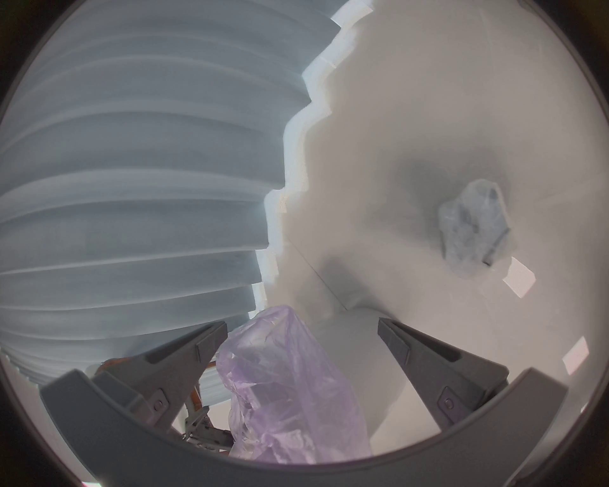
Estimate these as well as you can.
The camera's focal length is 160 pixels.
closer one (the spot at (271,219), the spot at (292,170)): the spot at (292,170)
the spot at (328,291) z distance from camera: 0.360 metres
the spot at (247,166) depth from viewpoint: 0.343 metres
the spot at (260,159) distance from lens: 0.358 metres
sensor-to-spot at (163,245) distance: 0.323 metres
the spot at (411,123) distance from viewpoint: 0.176 metres
